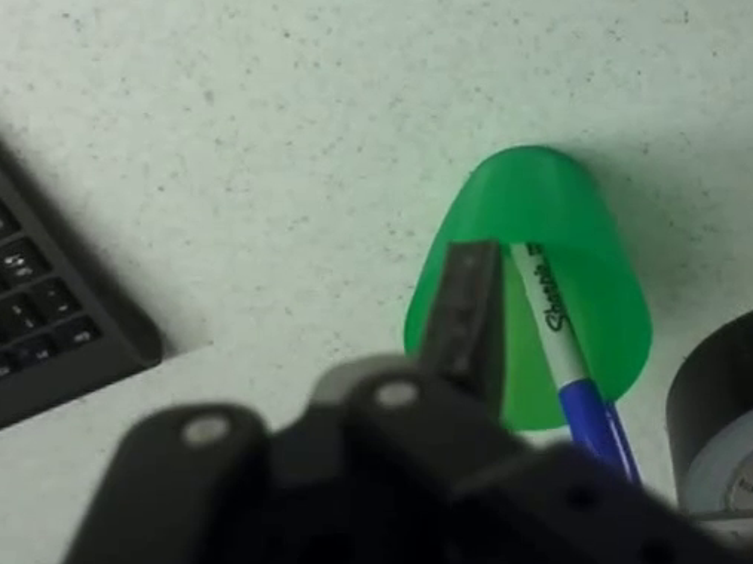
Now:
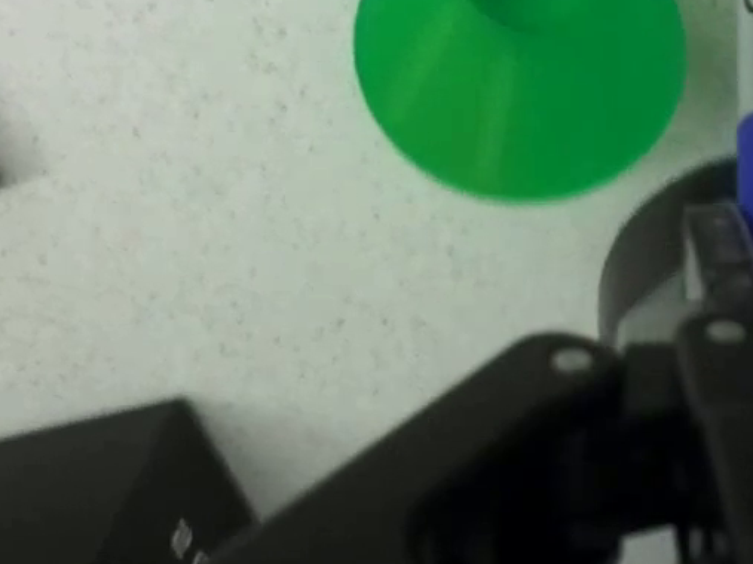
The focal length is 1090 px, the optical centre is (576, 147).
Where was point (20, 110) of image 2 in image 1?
[191, 299]
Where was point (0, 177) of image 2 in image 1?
[174, 349]
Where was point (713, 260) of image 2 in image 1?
on the gripper
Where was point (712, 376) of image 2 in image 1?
on the gripper
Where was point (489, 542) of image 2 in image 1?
on the gripper
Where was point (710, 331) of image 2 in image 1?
on the gripper
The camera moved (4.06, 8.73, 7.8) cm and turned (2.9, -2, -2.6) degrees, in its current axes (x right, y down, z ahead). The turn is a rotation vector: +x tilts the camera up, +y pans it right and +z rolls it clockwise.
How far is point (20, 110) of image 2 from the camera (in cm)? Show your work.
Match in image 1: (191, 299)
Lens distortion: small
With the camera's turn undone = (191, 299) rotated by (-2.9, 2, 2.6) degrees = (223, 337)
Parallax in y = 337 − 110 = 227 px
Pixels from centre = 337 − 147 = 190 px
Depth = (focal length × move down − pixels from centre × move ahead) ÷ parallax = (1090 × 8.73 − 190 × 7.8) ÷ 227 = (9515.7 − 1482) ÷ 227 = 8033.7 ÷ 227 = 35.4 cm
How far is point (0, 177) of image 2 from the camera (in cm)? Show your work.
Match in image 1: (174, 349)
Lens distortion: small
With the camera's turn undone = (174, 349) rotated by (-2.9, 2, 2.6) degrees = (203, 386)
Parallax in y = 386 − 177 = 209 px
Pixels from centre = 386 − 147 = 239 px
Depth = (focal length × move down − pixels from centre × move ahead) ÷ parallax = (1090 × 8.73 − 239 × 7.8) ÷ 209 = (9515.7 − 1864.2) ÷ 209 = 7651.5 ÷ 209 = 36.6 cm
